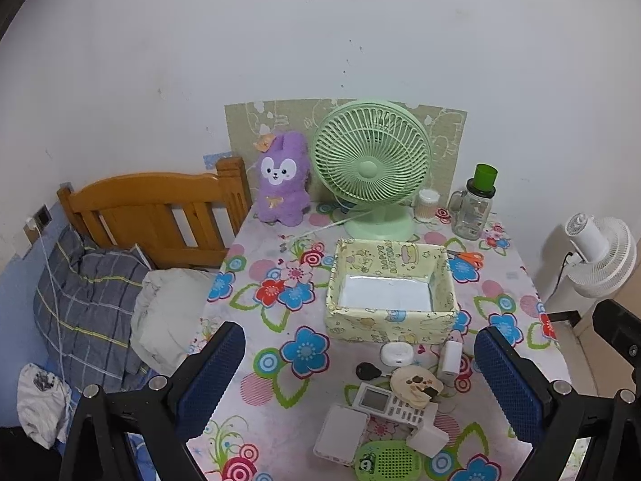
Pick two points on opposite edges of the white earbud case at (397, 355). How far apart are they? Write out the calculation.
Actual size ≈ 5.5 cm
Edges: (379, 355), (414, 355)
Apparent size = 414 - 379 = 35 px
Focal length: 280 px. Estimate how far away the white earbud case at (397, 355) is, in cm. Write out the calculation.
Depth = focal length × actual size / apparent size = 280 × 5.5 / 35 = 44.0 cm
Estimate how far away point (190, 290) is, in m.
0.575
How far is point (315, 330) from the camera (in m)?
0.465
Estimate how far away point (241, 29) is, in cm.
44.4
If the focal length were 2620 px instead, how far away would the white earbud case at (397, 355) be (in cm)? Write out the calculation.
Depth = focal length × actual size / apparent size = 2620 × 5.5 / 35 = 411.7 cm
